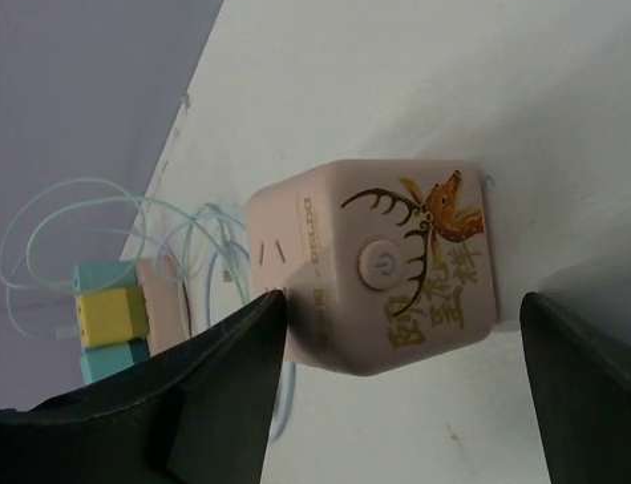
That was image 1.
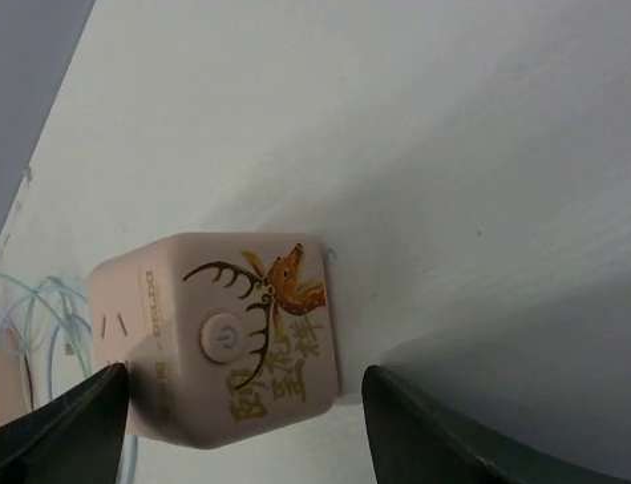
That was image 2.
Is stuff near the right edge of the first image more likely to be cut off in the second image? No.
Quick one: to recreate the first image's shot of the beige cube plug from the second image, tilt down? Yes.
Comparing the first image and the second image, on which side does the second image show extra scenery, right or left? Right.
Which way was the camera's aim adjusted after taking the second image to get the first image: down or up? Down.
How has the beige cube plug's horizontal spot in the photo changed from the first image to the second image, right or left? Left.
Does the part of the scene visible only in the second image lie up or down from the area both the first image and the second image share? Up.
